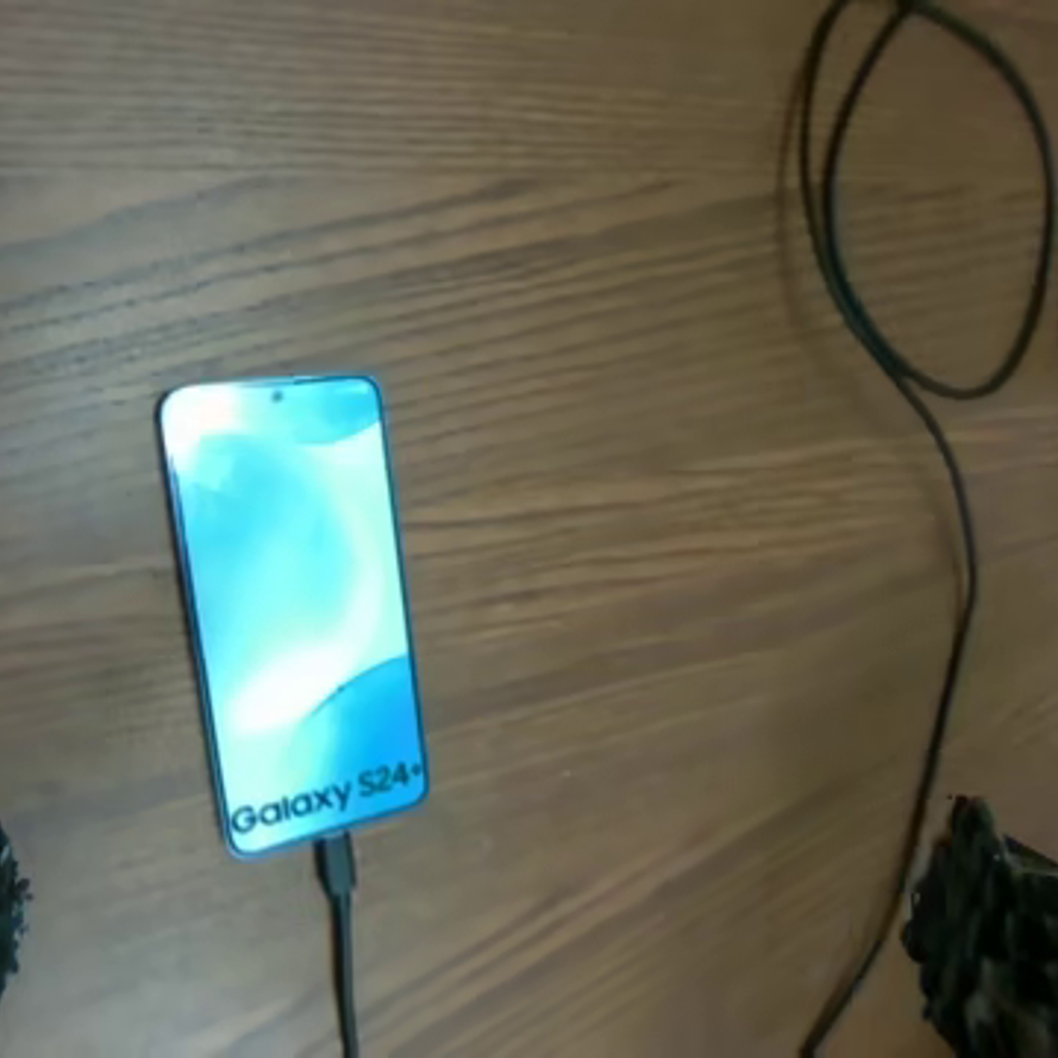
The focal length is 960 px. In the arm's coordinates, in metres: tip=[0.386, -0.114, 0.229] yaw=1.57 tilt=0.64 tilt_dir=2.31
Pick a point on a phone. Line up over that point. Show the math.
Phone: at (277, 454)
Spot straight below the gripper: (122, 604)
Gap right in the image ≈ 0.048 m
Gap up in the image ≈ 0.049 m
Image right, in the arm's axes = (cos(yaw), sin(yaw)) = (cos(1.57), sin(1.57)) = (0.001, 1.000)
Image up, in the arm's axes = (-sin(yaw), cos(yaw)) = (-1.000, 0.001)
Move = gap right × image right + gap up × image up = 0.048 × (0.001, 1.000) + 0.049 × (-1.000, 0.001) = (-0.049, 0.048) m
New position = tip + move = (0.386, -0.114) + (-0.049, 0.048) = (0.337, -0.066) m
Length of the move = √((-0.049)² + 0.048²) = 0.069 m
Already lined up (within 0.02 m)? 0.069 ≥ 0.02, so no
